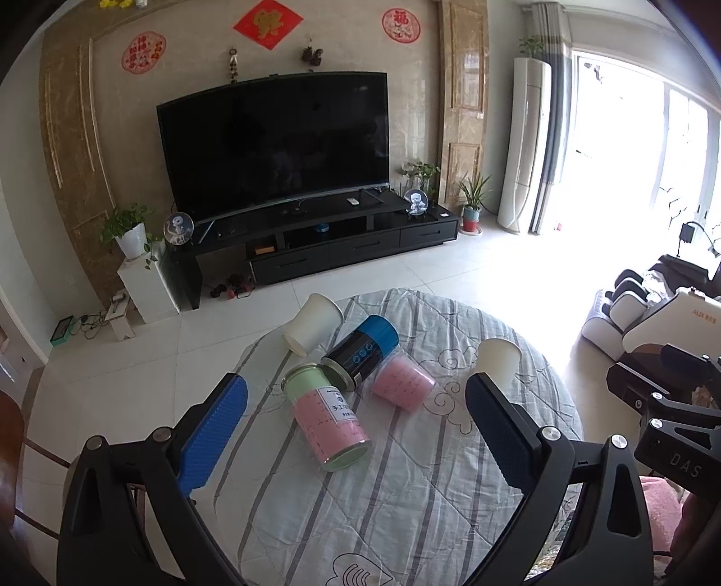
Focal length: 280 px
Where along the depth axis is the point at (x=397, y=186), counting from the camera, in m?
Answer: 2.11
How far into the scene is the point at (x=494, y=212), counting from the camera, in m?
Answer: 2.59
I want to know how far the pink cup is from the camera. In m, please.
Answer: 0.34
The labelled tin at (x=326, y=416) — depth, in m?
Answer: 0.30
